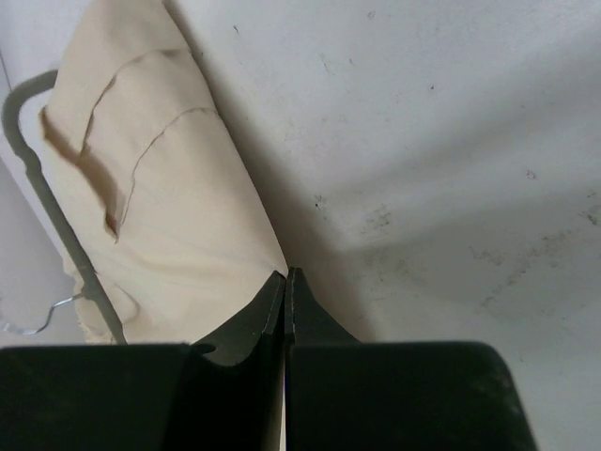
So how far away from us is point (401, 246) in this picture?
Answer: Around 145 mm.
Find the distance between point (571, 93) and the camera.
Answer: Its depth is about 90 mm.
distance from camera to point (207, 271)?
Answer: It's about 218 mm away.
